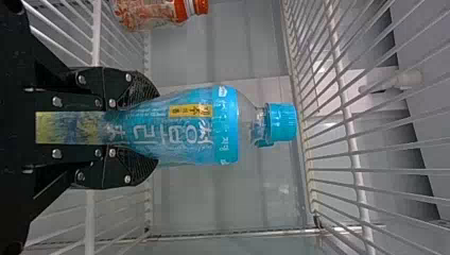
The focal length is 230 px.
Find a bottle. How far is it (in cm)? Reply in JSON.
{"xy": [142, 14], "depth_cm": 31.3}
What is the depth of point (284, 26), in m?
0.459
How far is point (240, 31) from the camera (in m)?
0.474
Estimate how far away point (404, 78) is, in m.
0.375
